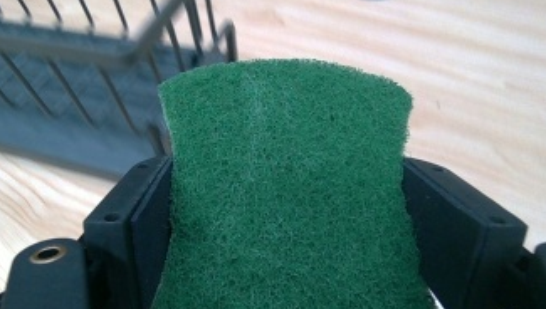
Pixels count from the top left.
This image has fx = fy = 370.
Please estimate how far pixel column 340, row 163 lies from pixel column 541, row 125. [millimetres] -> 214
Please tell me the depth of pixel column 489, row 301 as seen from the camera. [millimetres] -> 70
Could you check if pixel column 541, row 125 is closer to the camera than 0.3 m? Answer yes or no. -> Yes.
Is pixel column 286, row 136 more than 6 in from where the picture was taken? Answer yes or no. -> No.
